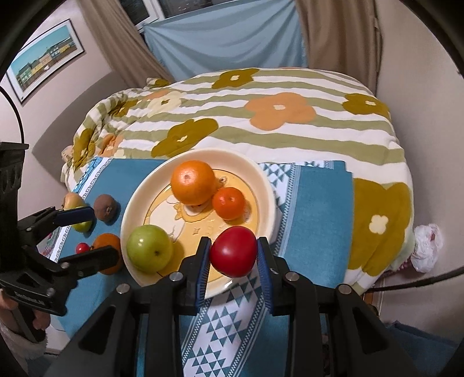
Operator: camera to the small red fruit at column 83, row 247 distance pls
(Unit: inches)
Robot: 8.9 in.
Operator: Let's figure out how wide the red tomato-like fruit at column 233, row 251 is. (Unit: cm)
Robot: 2.9 cm.
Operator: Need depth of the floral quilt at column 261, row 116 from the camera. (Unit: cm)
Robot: 61.9 cm.
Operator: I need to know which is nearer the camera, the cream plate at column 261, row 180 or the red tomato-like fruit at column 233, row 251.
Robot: The red tomato-like fruit.
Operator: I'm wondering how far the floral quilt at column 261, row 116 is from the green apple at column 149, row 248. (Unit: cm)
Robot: 61.5 cm.
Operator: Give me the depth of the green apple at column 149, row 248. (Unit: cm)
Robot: 15.9 cm.
